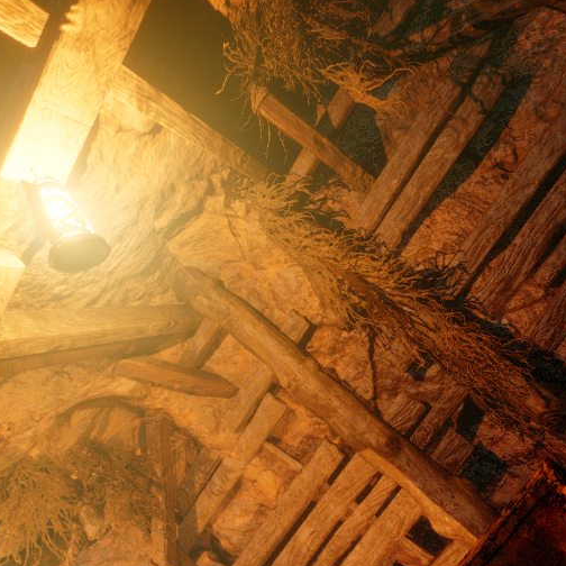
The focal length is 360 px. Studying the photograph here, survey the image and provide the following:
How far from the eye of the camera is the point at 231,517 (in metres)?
4.06

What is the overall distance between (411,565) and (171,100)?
4144 millimetres

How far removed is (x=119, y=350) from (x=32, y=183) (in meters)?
2.11

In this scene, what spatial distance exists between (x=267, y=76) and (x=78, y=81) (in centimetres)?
161

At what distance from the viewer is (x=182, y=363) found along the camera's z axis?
12.9 feet

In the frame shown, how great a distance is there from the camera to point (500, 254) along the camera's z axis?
9.70 feet

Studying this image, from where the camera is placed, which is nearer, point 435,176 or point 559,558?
point 559,558

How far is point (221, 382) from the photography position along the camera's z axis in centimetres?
394

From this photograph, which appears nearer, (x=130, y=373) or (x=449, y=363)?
(x=449, y=363)

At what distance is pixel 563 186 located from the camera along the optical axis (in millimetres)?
2699

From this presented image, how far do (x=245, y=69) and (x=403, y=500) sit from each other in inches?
153

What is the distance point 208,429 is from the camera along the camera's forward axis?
383 cm

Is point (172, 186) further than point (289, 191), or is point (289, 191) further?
point (289, 191)

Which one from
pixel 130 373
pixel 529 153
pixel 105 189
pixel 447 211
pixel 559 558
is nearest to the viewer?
pixel 559 558

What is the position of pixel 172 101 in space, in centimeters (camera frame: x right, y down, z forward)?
(-63, -105, 215)

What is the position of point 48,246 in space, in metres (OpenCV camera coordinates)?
(-1.54, -0.24, 2.52)

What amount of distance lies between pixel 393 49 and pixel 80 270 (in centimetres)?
285

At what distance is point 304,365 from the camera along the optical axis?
3.29m

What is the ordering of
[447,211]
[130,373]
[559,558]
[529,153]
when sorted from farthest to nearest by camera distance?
[130,373] → [447,211] → [529,153] → [559,558]

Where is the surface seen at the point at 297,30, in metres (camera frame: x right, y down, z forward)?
(0.11, -1.90, 2.70)

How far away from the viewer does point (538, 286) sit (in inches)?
110

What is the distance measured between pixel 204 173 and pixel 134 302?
1.43 metres

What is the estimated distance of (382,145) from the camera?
3.72m
